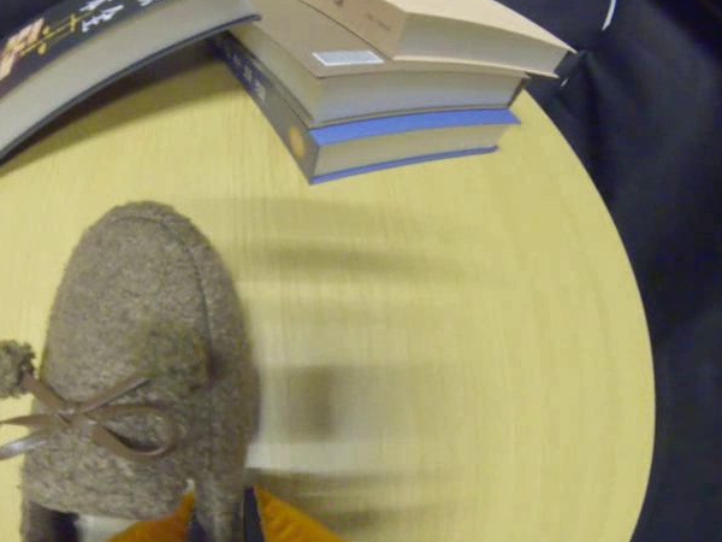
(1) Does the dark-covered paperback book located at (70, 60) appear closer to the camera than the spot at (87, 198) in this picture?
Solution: yep
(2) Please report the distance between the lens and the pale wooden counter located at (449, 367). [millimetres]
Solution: I'd say 188 millimetres.
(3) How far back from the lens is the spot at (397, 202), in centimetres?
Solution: Maybe 23.2 centimetres.
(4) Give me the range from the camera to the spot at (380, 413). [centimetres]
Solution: Close to 16.7 centimetres.
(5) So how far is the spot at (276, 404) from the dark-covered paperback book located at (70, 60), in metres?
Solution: Estimated: 0.235 metres.
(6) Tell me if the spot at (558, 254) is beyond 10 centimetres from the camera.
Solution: yep
